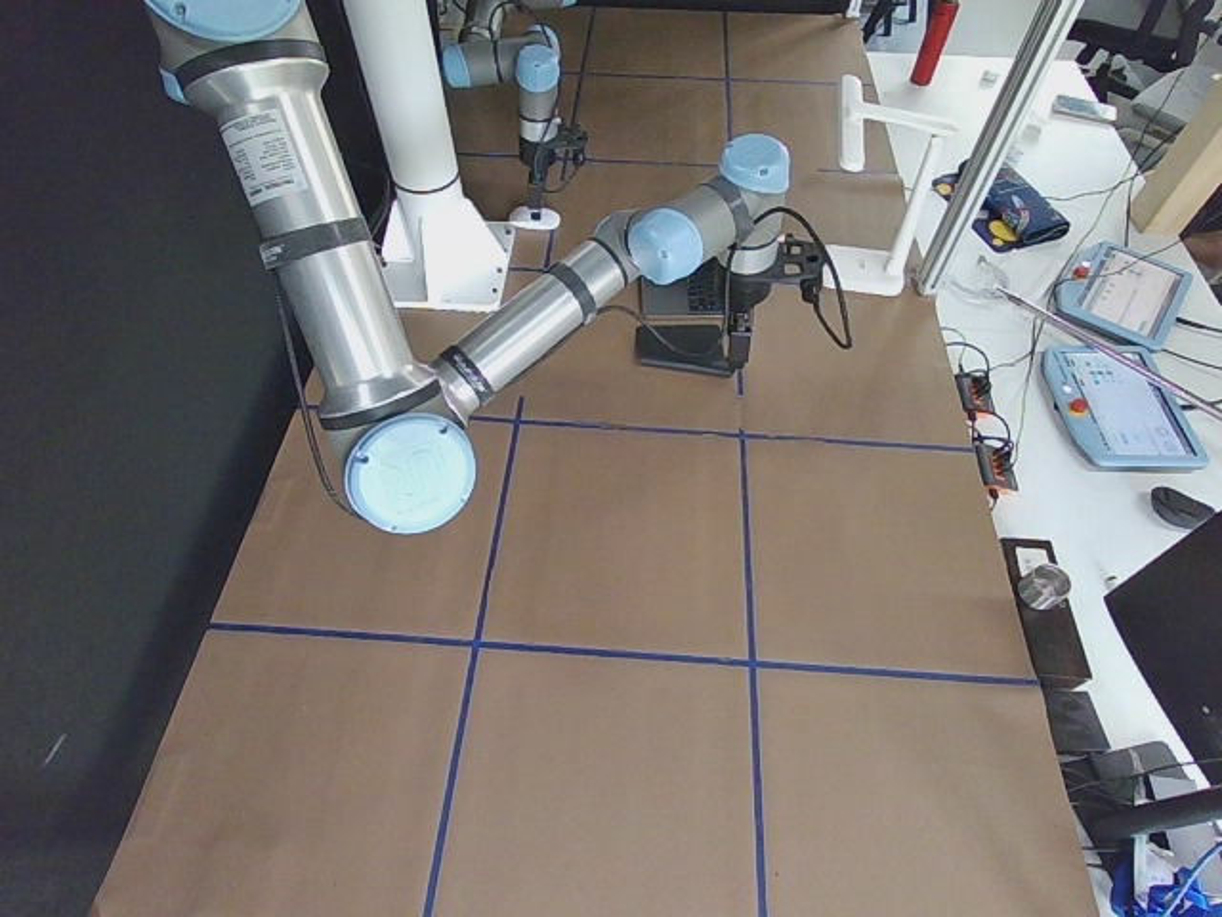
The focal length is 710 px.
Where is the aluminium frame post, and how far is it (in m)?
(1045, 31), 1.021 m
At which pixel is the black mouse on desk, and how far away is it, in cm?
(1179, 509), 124.9 cm
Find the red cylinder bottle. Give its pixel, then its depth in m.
(938, 31), 2.009 m
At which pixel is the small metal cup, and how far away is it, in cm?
(1045, 585), 108.2 cm
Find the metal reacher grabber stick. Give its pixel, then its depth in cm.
(988, 279), 161.8 cm
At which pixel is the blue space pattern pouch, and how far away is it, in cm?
(1012, 214), 171.5 cm
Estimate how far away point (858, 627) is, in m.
1.037
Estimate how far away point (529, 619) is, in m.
1.044
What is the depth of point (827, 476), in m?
1.192
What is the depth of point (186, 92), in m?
0.553
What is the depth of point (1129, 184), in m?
1.729
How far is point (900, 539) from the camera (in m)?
1.120
